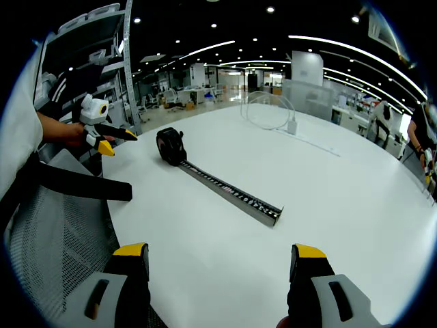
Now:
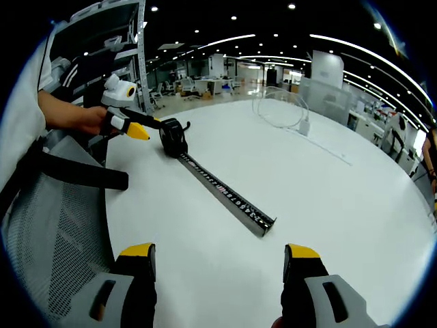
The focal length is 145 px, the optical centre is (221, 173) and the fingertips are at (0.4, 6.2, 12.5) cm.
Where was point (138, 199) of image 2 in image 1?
[143, 208]
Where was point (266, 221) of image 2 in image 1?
[274, 211]
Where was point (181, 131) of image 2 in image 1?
[180, 139]
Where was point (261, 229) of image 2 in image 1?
[272, 219]
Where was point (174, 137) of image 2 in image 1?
[174, 146]
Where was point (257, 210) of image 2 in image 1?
[264, 203]
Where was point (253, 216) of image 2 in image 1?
[262, 209]
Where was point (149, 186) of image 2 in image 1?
[155, 194]
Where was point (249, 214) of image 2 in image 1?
[258, 208]
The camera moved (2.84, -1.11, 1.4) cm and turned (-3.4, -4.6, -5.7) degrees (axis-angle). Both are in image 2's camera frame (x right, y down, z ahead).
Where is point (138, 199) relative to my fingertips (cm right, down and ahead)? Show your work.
In image 1: (143, 208)
Lens distortion: too large to triangulate
Depth ~ 23.2 cm
Right of the camera ~ -15.2 cm
Down from the camera ~ 4.7 cm
Offset = (right, down, depth) - fingertips = (-15.2, 4.7, 23.2) - (0.4, 6.2, 12.5) = (-15.6, -1.5, 10.7) cm
If I closed now, would that point be between the fingertips? no
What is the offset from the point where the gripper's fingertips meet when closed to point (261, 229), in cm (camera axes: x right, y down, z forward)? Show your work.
In image 1: (272, 219)
Lens distortion: small
With the camera's turn undone = (272, 219) rotated by (3.4, 4.6, 5.7) degrees = (280, 216)
Disparity in x = 280 - 261 = 19 px
Pixels from centre = 280 - 221 = 59 px
Depth = (focal length * move right - pixels from centre * move ahead) / disparity = (145 * 2.84 - 59 * 1.4) / 19 = (411.8 - 82.6) / 19 = 329.2 / 19 = 17.3 cm
Right of the camera ~ 5.3 cm
Down from the camera ~ 7.2 cm
Offset = (right, down, depth) - fingertips = (5.3, 7.2, 17.3) - (0.4, 6.2, 12.5) = (4.9, 1.0, 4.8) cm
If I closed now, would that point be between the fingertips? no
